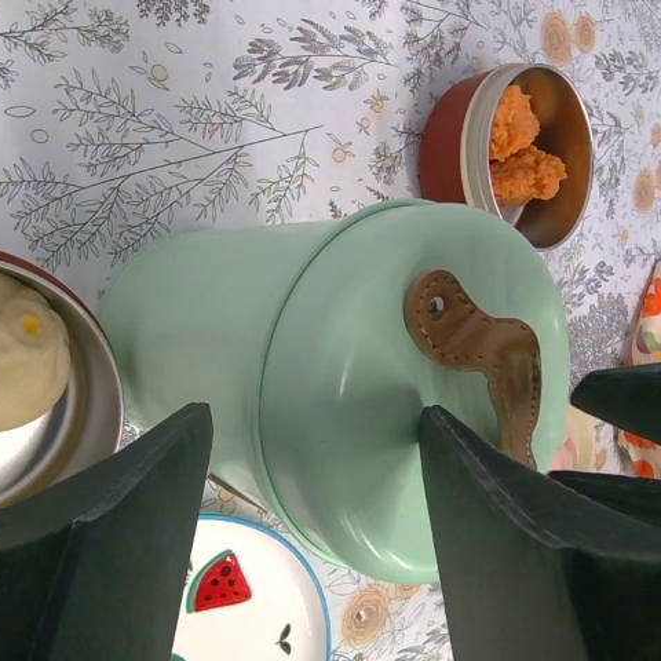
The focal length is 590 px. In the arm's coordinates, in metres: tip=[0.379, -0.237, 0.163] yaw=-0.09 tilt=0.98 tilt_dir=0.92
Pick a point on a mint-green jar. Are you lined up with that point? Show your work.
Mint-green jar: pixel (254, 324)
Spot straight below the gripper: (315, 411)
Offset right in the image ≈ -0.008 m
Offset up in the image ≈ 0.021 m
Image right, in the arm's axes = (cos(yaw), sin(yaw)) = (cos(-0.09), sin(-0.09)) = (0.996, -0.090)
Image up, in the arm's axes = (-sin(yaw), cos(yaw)) = (0.090, 0.996)
Move = offset right × image right + offset up × image up = -0.008 × (0.996, -0.090) + 0.021 × (0.090, 0.996) = (-0.006, 0.022) m
New position = tip + move = (0.379, -0.237) + (-0.006, 0.022) = (0.373, -0.215) m
Length of the move = √((-0.006)² + 0.022²) = 0.023 m
Lined up (within 0.02 m)? 0.023 ≥ 0.02, so no
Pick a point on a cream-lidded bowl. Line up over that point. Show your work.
Cream-lidded bowl: pixel (456, 134)
Spot straight below the gripper: (315, 411)
Offset right in the image ≈ 0.183 m
Offset up in the image ≈ 0.115 m
Image right, in the arm's axes = (cos(yaw), sin(yaw)) = (cos(-0.09), sin(-0.09)) = (0.996, -0.090)
Image up, in the arm's axes = (-sin(yaw), cos(yaw)) = (0.090, 0.996)
Move = offset right × image right + offset up × image up = 0.183 × (0.996, -0.090) + 0.115 × (0.090, 0.996) = (0.193, 0.098) m
New position = tip + move = (0.379, -0.237) + (0.193, 0.098) = (0.572, -0.139) m
Length of the move = √(0.193² + 0.098²) = 0.216 m
Lined up before moving (within 0.02 m)? 0.216 ≥ 0.02, so no
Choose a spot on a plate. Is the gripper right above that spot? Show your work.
Plate: pixel (254, 612)
Spot straight below the gripper: (315, 411)
Offset right in the image ≈ 0.071 m (measured parallel to the ground, though from here the point appears left of the landing spot)
Offset up in the image ≈ -0.148 m
Image right, in the arm's axes = (cos(yaw), sin(yaw)) = (cos(-0.09), sin(-0.09)) = (0.996, -0.090)
Image up, in the arm's axes = (-sin(yaw), cos(yaw)) = (0.090, 0.996)
Move = offset right × image right + offset up × image up = 0.071 × (0.996, -0.090) + (-0.148) × (0.090, 0.996) = (0.057, -0.154) m
New position = tip + move = (0.379, -0.237) + (0.057, -0.154) = (0.436, -0.391) m
Length of the move = √(0.057² + (-0.154)²) = 0.164 m
Lined up (within 0.02 m)? 0.164 ≥ 0.02, so no
